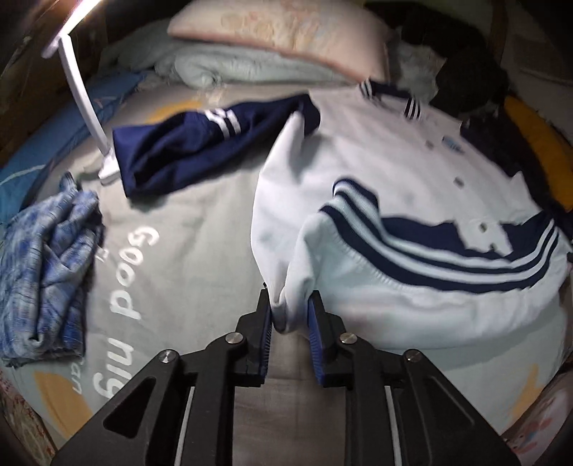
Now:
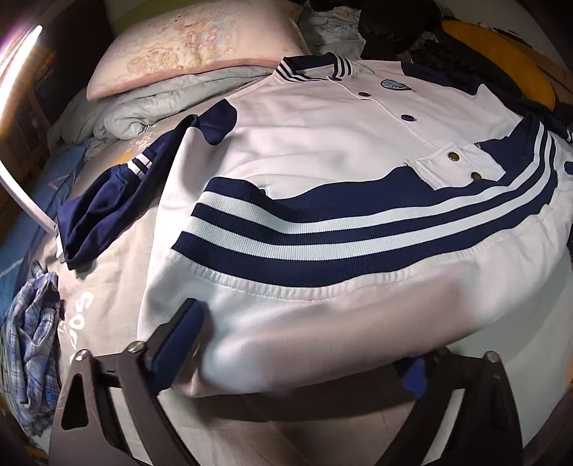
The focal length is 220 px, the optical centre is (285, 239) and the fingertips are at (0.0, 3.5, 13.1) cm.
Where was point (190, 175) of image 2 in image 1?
[293, 158]
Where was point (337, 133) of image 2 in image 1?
[409, 174]
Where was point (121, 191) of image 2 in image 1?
[204, 139]
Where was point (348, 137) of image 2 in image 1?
[417, 181]
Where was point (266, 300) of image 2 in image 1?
[373, 279]
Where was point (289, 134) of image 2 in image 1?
[373, 158]
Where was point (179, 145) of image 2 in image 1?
[285, 126]
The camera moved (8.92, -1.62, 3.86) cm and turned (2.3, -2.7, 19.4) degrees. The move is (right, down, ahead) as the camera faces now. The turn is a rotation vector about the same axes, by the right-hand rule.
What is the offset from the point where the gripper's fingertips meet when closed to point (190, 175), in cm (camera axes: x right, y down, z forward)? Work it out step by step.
In image 1: (293, 158)
Lens distortion: too large to triangulate
Estimated depth ~ 19.9 cm
Right of the camera ~ -9.4 cm
Down from the camera ~ -6.4 cm
From the fingertips = (right, down, depth) - fingertips = (-9.4, -6.4, 19.9) - (0.0, 3.5, 13.1) = (-9.4, -9.9, 6.8) cm
If I closed now, would that point be between the fingertips? no
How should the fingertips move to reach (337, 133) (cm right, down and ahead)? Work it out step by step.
In image 1: (409, 174)
Lens distortion: too large to triangulate
Estimated depth ~ 22.0 cm
Right of the camera ~ 5.8 cm
Down from the camera ~ -11.8 cm
From the fingertips = (right, down, depth) - fingertips = (5.8, -11.8, 22.0) - (0.0, 3.5, 13.1) = (5.8, -15.3, 8.9) cm
If I closed now, would that point be between the fingertips? no
